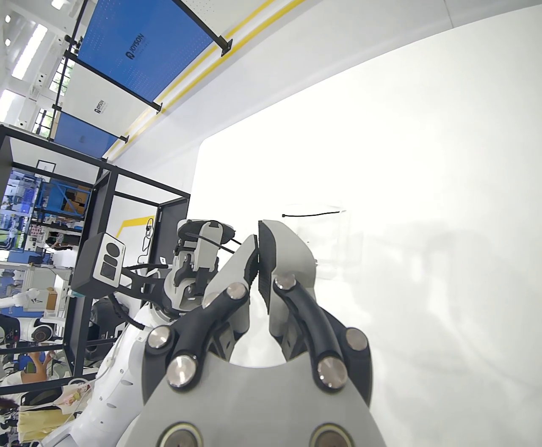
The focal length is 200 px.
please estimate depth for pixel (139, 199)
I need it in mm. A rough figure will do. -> 1250 mm
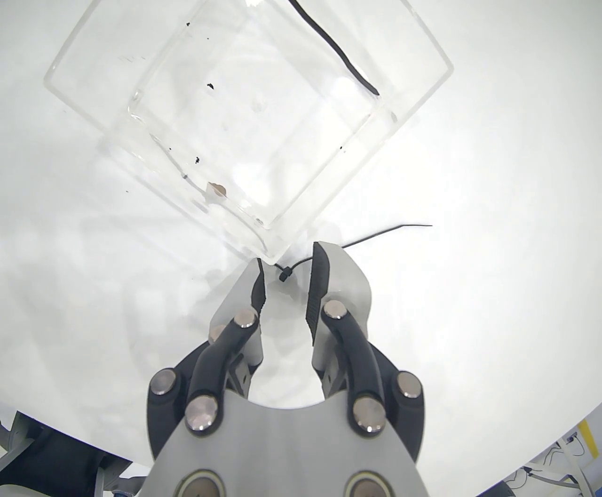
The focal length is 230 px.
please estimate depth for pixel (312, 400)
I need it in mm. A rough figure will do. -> 177 mm
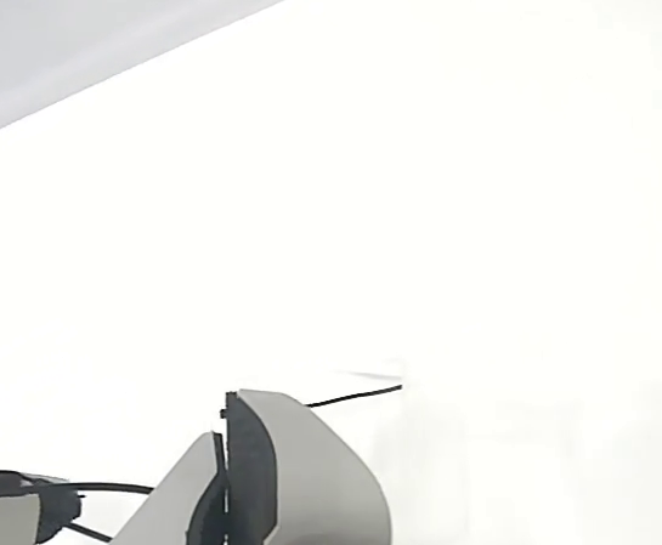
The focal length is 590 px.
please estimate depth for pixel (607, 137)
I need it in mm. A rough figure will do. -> 334 mm
